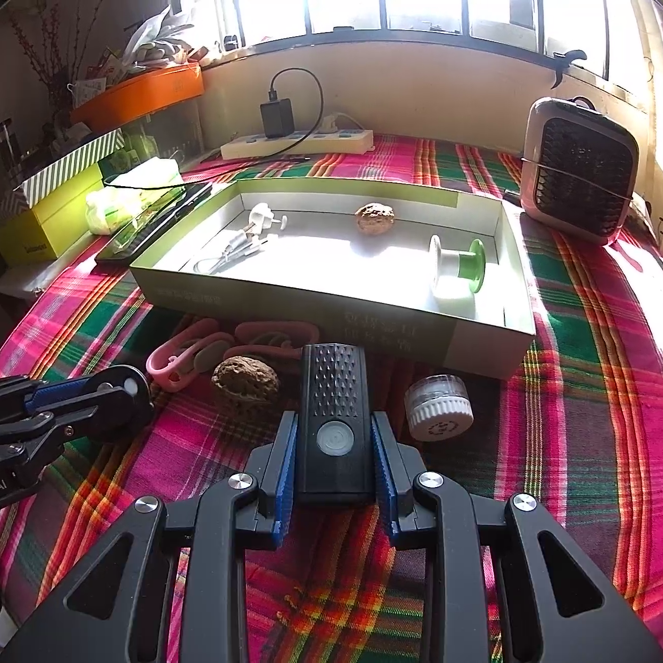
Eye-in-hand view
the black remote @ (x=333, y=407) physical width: 26 millimetres
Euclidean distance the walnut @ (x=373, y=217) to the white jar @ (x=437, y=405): 154 millimetres
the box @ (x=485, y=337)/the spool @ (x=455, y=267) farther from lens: the spool
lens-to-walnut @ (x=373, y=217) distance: 215 millimetres
